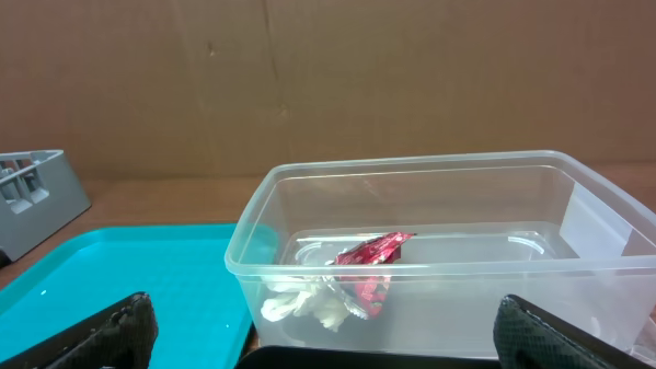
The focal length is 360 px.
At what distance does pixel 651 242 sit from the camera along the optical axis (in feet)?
0.841

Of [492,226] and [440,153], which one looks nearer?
[492,226]

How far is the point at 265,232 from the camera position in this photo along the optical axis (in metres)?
0.348

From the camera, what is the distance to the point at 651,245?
0.841 ft

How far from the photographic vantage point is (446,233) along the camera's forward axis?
43.0cm

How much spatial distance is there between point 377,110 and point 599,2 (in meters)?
0.331

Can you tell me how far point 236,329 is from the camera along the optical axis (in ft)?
1.088

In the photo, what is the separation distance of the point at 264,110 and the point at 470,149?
35.2 cm

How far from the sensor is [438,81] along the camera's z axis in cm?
55.1

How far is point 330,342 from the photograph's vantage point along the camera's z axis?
28.7 cm

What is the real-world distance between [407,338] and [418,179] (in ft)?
0.592

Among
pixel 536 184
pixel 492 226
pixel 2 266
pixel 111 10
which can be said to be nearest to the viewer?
pixel 536 184

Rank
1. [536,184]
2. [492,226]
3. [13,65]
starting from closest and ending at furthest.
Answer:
1. [536,184]
2. [492,226]
3. [13,65]

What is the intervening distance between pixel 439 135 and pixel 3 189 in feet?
2.105

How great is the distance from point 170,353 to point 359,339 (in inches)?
6.69

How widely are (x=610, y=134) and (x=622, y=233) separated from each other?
36.2 centimetres

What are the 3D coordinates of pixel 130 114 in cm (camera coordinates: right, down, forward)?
(-35.9, -12.8, 63.8)

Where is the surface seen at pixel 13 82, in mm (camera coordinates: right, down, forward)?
(-577, -187, 637)

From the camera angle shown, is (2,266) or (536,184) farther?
(2,266)

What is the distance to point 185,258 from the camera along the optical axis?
0.439 meters

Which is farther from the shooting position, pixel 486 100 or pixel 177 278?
pixel 486 100

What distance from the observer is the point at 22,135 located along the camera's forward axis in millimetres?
687

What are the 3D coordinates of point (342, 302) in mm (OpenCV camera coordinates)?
(10, 86, 258)
